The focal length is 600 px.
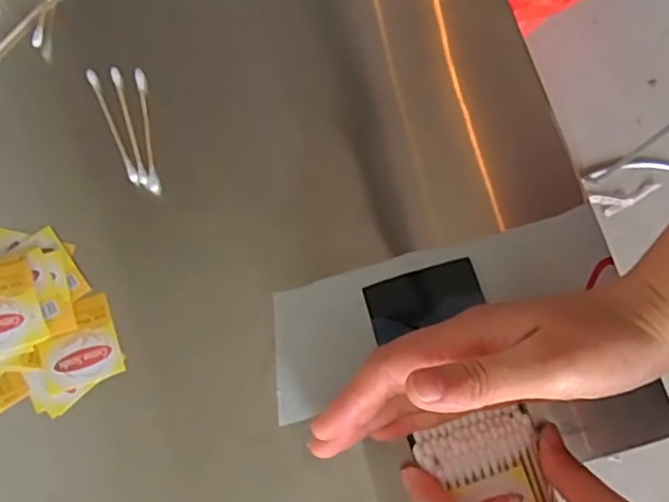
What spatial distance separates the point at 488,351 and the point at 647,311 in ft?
0.22

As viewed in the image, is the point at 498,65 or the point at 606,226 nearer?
the point at 498,65

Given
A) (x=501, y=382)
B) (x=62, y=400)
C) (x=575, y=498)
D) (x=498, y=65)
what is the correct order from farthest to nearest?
(x=498, y=65) > (x=62, y=400) > (x=575, y=498) > (x=501, y=382)

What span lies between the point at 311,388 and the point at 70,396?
121mm

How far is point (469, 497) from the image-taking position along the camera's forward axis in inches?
11.10

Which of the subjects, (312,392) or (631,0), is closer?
(312,392)

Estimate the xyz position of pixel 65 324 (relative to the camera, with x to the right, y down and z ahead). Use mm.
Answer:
(-138, 38, 310)

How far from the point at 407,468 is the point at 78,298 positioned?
189mm

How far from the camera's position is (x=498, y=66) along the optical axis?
36.2 centimetres

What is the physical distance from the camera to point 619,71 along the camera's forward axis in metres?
0.87

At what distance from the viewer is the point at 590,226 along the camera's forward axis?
328 mm

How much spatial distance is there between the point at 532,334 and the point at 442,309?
80mm

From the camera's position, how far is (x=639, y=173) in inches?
32.68

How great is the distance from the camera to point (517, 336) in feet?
0.79

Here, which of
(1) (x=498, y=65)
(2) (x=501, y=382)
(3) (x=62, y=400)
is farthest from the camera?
(1) (x=498, y=65)

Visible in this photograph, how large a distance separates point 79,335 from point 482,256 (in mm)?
216

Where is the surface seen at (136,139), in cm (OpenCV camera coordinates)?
(-11.0, -6.2, 33.5)

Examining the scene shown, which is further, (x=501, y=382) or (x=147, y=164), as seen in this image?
(x=147, y=164)

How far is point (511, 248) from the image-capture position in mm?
325

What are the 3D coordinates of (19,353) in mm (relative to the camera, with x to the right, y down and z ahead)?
(-160, 52, 306)

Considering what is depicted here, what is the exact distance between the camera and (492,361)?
9.28 inches

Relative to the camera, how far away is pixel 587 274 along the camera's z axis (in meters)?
0.32

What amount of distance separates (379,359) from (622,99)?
2.535ft
